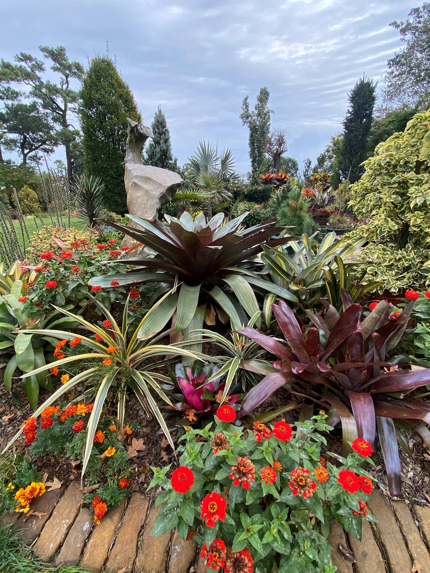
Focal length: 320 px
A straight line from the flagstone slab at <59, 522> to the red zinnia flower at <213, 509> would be 416 mm long.
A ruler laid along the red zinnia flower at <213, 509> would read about 65 mm.
